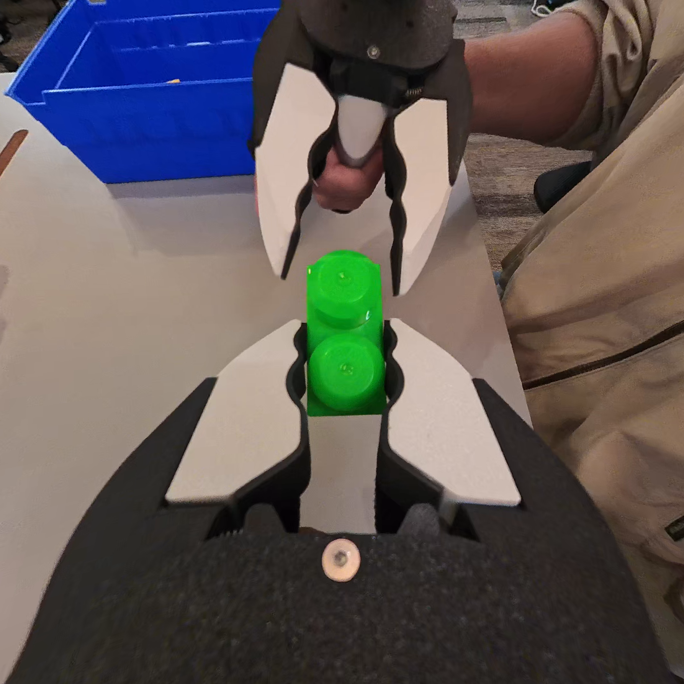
The camera depth at the tan jacket sleeve located at [635, 256] is 23.3 centimetres.
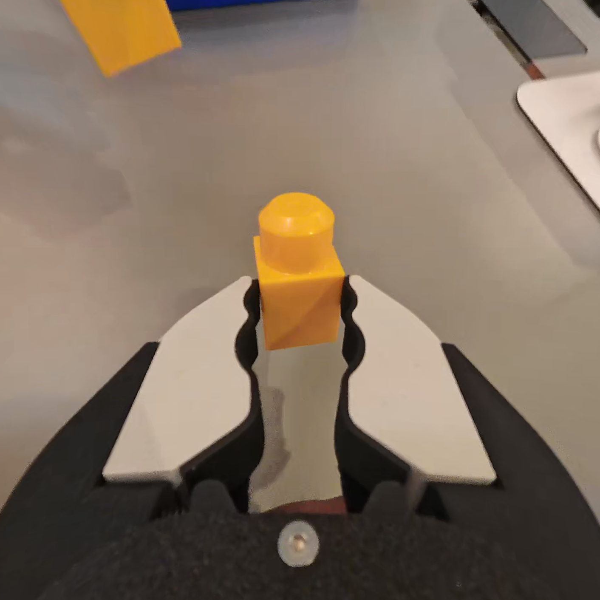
The camera depth at the spot at pixel [318, 501] is 18.4 centimetres.
